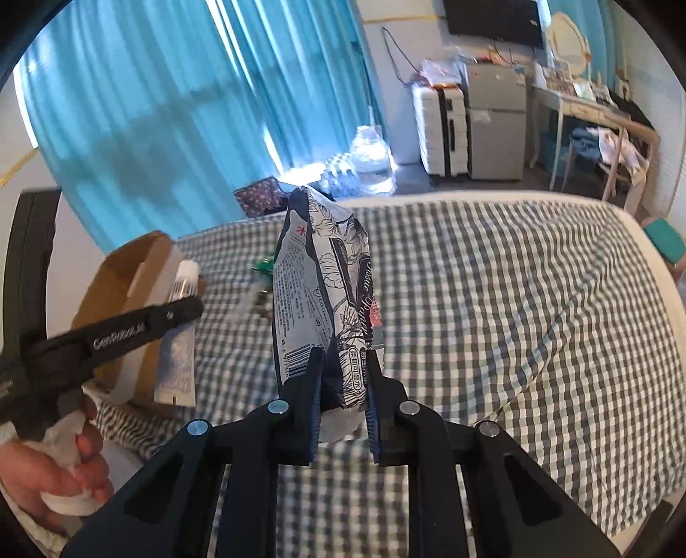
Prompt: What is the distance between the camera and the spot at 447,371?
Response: 26.6 cm, roughly.

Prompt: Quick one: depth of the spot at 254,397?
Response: I'd estimate 30.5 cm.

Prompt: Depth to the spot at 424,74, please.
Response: Its depth is about 112.5 cm.

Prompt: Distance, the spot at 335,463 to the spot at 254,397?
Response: Approximately 13.5 cm.

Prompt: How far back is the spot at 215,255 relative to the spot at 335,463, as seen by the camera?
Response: Depth difference is 25.8 cm.

